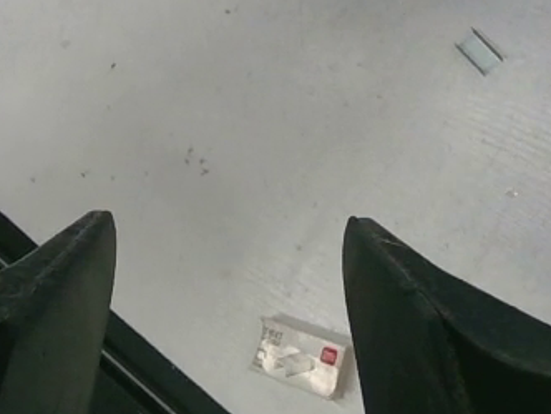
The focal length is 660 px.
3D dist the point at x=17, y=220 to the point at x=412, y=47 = 315 mm
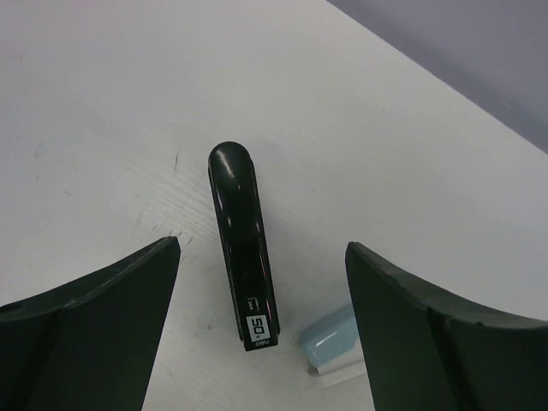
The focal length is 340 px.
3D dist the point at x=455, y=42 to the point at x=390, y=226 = 151 mm
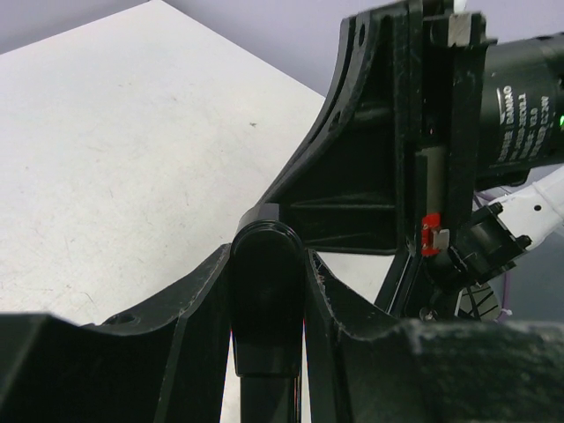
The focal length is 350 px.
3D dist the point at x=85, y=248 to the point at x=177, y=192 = 139 mm
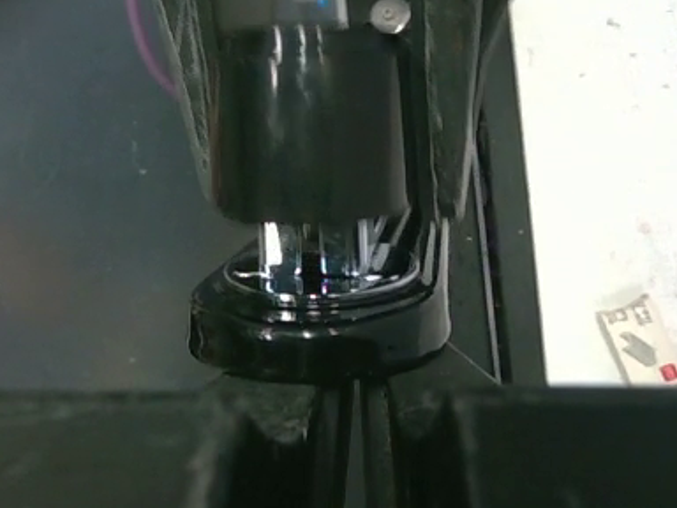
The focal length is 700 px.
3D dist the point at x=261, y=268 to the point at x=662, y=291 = 372 mm
